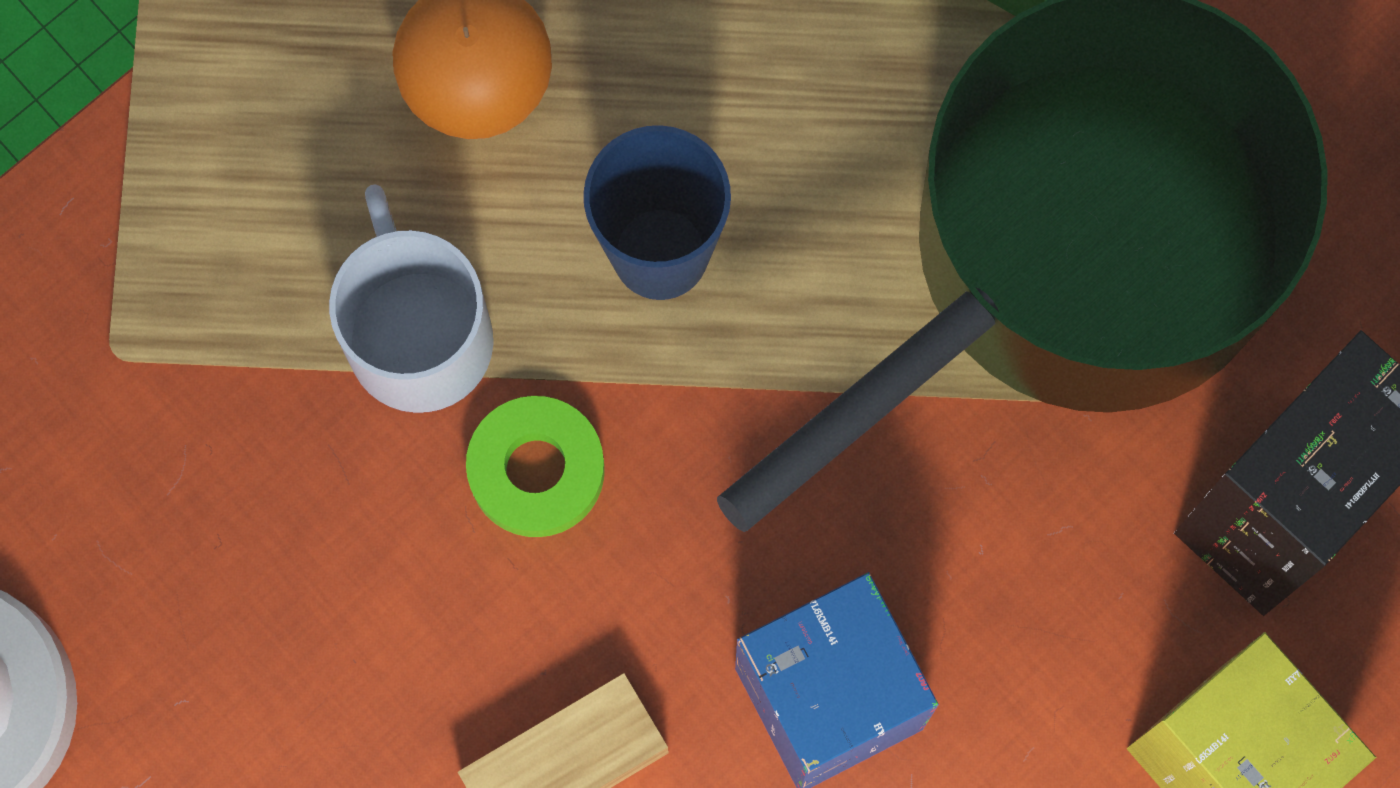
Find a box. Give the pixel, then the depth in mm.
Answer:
(834, 682), 1499 mm

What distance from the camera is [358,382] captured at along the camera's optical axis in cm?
165.2

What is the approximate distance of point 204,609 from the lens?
5.334ft

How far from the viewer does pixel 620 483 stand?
164.0 centimetres

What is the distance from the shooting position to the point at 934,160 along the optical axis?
5.102 ft

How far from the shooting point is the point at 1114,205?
1665 mm

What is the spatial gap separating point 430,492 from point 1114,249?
0.39 metres

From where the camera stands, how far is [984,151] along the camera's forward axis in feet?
5.48

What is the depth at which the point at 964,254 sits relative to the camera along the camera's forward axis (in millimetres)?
1659

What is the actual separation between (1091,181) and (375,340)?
0.39m

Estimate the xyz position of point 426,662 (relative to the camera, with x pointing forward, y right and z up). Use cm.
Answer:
(162.0, -14.3, -14.0)

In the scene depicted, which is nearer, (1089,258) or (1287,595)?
(1287,595)

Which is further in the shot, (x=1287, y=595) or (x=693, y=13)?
(x=693, y=13)

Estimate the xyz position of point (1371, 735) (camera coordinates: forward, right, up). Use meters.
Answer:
(1.610, 0.348, -0.177)

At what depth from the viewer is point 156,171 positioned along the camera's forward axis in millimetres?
1674

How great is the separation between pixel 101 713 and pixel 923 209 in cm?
50.1

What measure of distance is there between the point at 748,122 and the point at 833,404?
0.23 m
